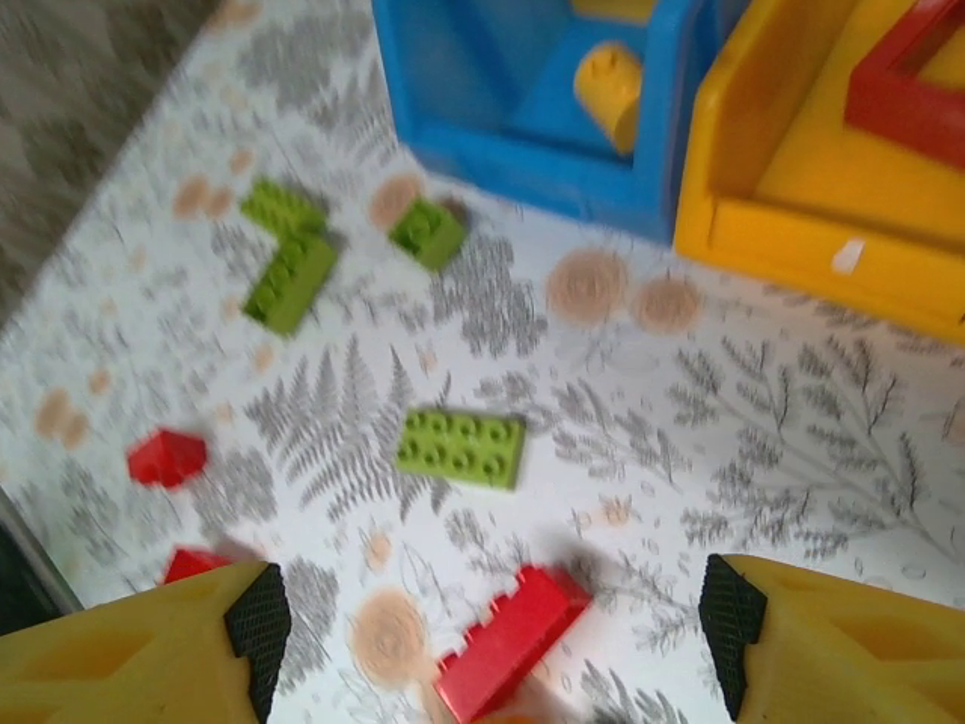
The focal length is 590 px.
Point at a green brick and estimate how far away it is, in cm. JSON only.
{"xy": [287, 290], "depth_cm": 35.6}
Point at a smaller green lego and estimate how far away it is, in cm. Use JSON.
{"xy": [471, 448], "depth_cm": 28.0}
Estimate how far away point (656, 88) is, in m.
0.200
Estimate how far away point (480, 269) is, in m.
0.327
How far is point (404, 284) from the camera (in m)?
0.347
